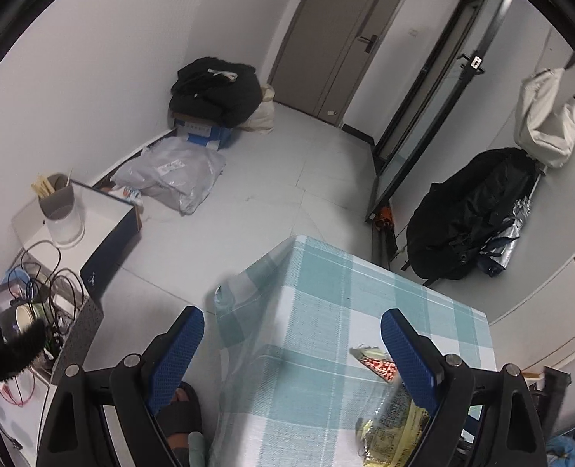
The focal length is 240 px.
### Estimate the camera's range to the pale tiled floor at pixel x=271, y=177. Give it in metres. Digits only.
1.191

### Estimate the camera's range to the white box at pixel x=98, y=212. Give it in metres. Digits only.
0.559

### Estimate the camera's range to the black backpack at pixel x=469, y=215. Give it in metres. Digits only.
0.456

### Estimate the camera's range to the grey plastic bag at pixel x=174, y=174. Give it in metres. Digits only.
0.765

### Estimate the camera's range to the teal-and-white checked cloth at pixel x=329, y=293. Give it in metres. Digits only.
0.273

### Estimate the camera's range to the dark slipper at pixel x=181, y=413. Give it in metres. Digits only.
0.357

